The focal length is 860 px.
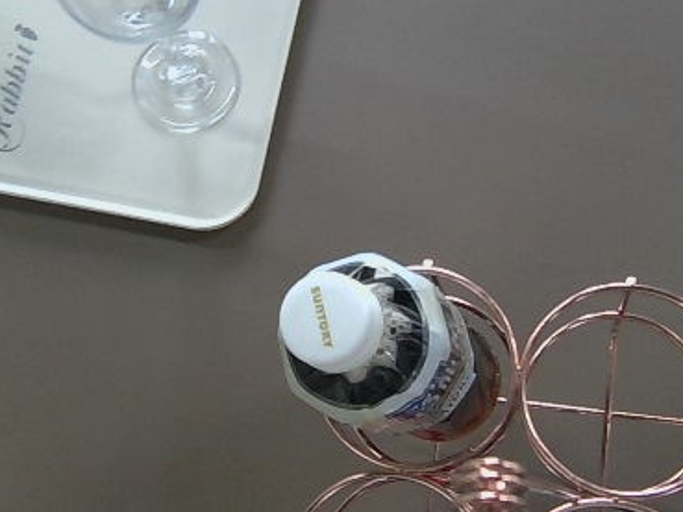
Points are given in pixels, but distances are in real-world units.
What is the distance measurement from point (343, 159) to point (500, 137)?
0.106 meters

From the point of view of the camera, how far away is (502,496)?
32.1cm

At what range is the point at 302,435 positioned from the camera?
1.770 ft

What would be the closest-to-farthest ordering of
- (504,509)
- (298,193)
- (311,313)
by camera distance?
1. (311,313)
2. (504,509)
3. (298,193)

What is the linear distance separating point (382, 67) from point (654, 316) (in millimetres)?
245

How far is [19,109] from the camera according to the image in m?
0.598

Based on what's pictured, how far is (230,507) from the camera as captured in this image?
1.751 ft

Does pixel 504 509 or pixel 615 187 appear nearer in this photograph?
pixel 504 509

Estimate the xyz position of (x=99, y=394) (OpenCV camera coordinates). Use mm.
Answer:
(-154, 89, 557)

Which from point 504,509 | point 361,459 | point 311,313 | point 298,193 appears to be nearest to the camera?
point 311,313

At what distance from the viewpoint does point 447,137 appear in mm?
575

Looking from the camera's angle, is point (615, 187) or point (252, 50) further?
point (252, 50)

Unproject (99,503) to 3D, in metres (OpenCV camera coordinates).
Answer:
(-0.150, 0.154, 0.541)

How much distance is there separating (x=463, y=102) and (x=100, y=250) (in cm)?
26.0

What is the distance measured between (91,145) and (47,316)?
11.8 centimetres

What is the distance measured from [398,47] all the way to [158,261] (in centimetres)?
21.7

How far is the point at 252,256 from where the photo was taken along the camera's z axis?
567 mm

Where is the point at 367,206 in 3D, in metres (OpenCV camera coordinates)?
(0.017, -0.033, 0.569)

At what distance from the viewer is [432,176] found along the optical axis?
57.0 cm

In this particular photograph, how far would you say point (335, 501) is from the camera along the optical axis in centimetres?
52.9

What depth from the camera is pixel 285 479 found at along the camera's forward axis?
21.04 inches

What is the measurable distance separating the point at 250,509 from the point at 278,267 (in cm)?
15.4

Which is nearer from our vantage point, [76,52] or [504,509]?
[504,509]
